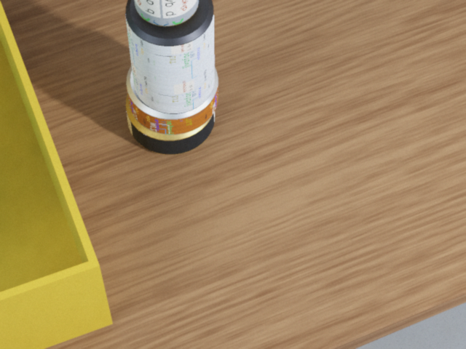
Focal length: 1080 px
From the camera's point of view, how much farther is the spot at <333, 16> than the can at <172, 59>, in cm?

22.2

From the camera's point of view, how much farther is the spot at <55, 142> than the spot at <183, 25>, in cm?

15.3

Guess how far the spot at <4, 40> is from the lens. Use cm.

102.3

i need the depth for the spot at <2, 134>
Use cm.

104.6

